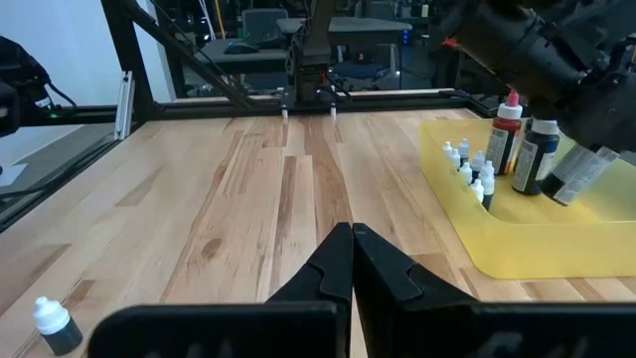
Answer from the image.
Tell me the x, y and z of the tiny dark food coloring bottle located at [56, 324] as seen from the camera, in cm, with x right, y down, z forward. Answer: (-18.9, 10.3, 22.9)
